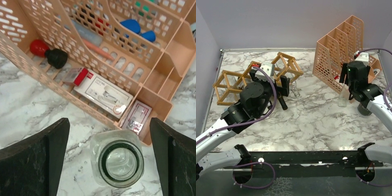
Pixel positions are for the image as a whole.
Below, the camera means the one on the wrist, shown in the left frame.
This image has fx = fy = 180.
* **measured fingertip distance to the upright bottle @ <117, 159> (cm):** 4.1
